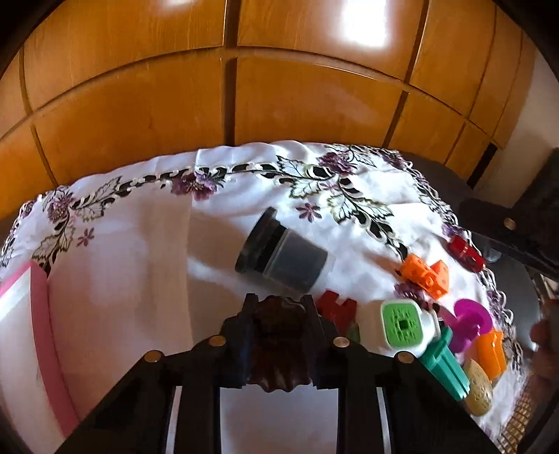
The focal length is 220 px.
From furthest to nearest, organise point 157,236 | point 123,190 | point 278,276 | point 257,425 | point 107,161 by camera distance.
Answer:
point 107,161 → point 123,190 → point 157,236 → point 278,276 → point 257,425

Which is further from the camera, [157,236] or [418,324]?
[157,236]

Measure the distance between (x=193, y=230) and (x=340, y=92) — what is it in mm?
360

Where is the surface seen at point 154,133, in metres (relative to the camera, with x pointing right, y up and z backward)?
(-0.204, 0.183, -0.281)

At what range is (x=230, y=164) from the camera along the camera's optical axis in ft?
0.89

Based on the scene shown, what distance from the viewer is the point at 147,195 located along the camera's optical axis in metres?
0.22

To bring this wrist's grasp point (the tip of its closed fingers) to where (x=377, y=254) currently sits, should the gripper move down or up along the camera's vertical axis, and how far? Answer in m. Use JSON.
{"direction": "up", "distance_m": 0.024}

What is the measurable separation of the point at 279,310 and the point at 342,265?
0.370 ft

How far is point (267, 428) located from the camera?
0.10 metres

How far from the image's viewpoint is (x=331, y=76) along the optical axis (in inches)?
11.43

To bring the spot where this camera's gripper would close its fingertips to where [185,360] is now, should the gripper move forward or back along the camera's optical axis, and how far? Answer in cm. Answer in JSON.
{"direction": "back", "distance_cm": 6.7}

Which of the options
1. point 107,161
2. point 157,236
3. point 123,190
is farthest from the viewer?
point 107,161

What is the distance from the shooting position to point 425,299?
17.8 cm

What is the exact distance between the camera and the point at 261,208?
0.738ft

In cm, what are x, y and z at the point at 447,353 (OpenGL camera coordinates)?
(13.1, -8.5, -11.1)

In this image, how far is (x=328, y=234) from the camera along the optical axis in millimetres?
217

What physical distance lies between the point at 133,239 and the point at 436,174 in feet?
1.87

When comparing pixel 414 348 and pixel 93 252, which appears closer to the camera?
pixel 414 348

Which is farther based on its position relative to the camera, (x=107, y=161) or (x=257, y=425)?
(x=107, y=161)

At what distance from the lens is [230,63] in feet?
0.77

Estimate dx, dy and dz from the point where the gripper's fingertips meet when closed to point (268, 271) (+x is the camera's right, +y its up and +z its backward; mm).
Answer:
(-6, 15, -23)

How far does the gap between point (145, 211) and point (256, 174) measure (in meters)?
0.14

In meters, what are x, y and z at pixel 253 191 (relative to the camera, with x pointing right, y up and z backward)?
(-0.028, 0.059, -0.240)

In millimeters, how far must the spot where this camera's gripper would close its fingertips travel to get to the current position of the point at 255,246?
39

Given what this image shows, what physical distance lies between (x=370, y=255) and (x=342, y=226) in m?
0.04

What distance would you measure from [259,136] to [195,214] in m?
0.23

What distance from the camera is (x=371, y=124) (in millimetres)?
395
